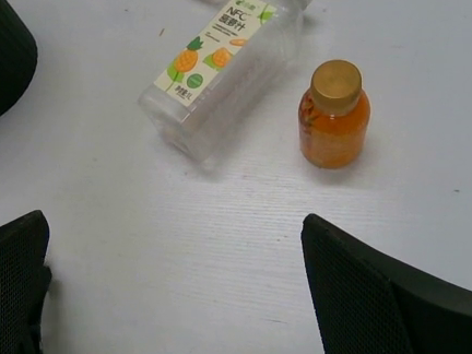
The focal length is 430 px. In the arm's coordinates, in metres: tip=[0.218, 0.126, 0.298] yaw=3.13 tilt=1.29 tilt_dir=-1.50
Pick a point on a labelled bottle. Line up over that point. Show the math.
Labelled bottle: pixel (248, 45)
Spot straight below the gripper: (264, 306)
Offset right in the image ≈ 0.007 m (measured parallel to the ground, though from here the point appears left of the landing spot)
Offset up in the image ≈ 0.238 m
Image right, in the arm's axes = (cos(yaw), sin(yaw)) = (cos(3.13), sin(3.13)) = (-1.000, 0.012)
Image up, in the arm's axes = (-sin(yaw), cos(yaw)) = (-0.012, -1.000)
Move = offset right × image right + offset up × image up = 0.007 × (-1.000, 0.012) + 0.238 × (-0.012, -1.000) = (-0.010, -0.238) m
Goal = tip + move = (0.218, 0.126) + (-0.010, -0.238) = (0.208, -0.112) m
Distance to move = √((-0.010)² + (-0.238)²) = 0.238 m
Lined up before moving (within 0.02 m)? 0.238 ≥ 0.02, so no
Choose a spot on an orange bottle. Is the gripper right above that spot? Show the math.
Orange bottle: pixel (335, 108)
Spot straight below the gripper: (264, 306)
Offset right in the image ≈ 0.078 m
Offset up in the image ≈ 0.144 m
Image right, in the arm's axes = (cos(yaw), sin(yaw)) = (cos(3.13), sin(3.13)) = (-1.000, 0.012)
Image up, in the arm's axes = (-sin(yaw), cos(yaw)) = (-0.012, -1.000)
Move = offset right × image right + offset up × image up = 0.078 × (-1.000, 0.012) + 0.144 × (-0.012, -1.000) = (-0.080, -0.143) m
Goal = tip + move = (0.218, 0.126) + (-0.080, -0.143) = (0.138, -0.017) m
Distance to move = √((-0.080)² + (-0.143)²) = 0.164 m
Lined up (within 0.02 m)? 0.164 ≥ 0.02, so no
